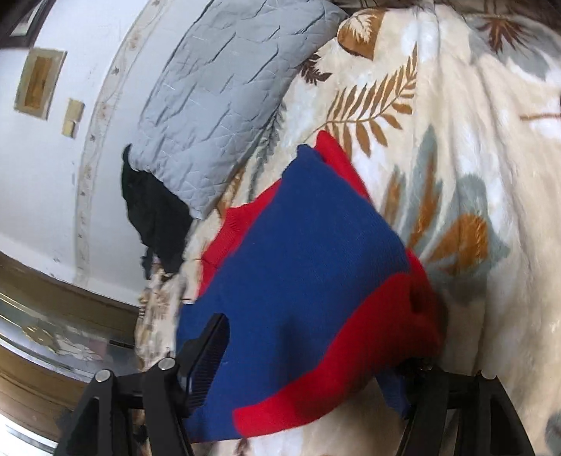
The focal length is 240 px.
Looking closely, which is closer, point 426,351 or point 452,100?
point 426,351

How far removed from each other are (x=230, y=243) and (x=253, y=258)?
0.12 meters

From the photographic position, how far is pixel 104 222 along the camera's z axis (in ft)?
3.22

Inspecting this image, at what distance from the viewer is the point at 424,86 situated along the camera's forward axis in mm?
129

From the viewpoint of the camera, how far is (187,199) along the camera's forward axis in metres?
0.49

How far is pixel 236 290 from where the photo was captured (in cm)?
25.5

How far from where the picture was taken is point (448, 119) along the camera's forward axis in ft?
0.37

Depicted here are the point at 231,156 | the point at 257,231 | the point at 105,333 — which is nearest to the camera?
the point at 257,231

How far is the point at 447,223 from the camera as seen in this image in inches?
4.16

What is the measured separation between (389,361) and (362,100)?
9.95 inches

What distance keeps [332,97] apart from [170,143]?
1.237 ft

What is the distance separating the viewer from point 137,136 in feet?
1.72

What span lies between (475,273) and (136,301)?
170.1 centimetres

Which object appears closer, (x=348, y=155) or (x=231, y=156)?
(x=348, y=155)

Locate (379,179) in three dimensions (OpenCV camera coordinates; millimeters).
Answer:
(77, -39, 172)

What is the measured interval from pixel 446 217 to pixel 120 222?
127.5 centimetres

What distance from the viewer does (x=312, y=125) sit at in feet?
0.98

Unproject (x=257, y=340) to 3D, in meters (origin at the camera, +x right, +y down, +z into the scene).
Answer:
(-0.021, 0.094, 0.183)

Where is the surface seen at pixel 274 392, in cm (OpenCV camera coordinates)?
(-0.5, 11.7, 14.1)

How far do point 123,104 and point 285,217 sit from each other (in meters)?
0.91

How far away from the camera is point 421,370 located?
0.07 metres

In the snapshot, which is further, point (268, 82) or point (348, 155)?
point (268, 82)

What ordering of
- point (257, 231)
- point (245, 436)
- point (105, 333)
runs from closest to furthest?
point (245, 436) < point (257, 231) < point (105, 333)
